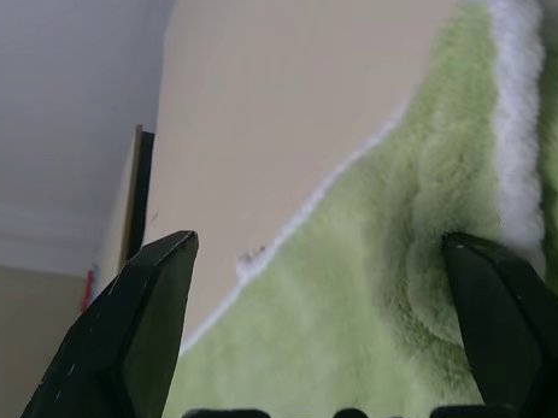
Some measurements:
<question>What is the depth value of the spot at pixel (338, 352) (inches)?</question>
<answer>7.4</answer>
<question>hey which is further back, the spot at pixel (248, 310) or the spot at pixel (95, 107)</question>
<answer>spot at pixel (95, 107)</answer>
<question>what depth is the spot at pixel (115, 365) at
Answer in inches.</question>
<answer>3.0</answer>
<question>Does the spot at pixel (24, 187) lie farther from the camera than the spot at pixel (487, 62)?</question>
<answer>yes</answer>
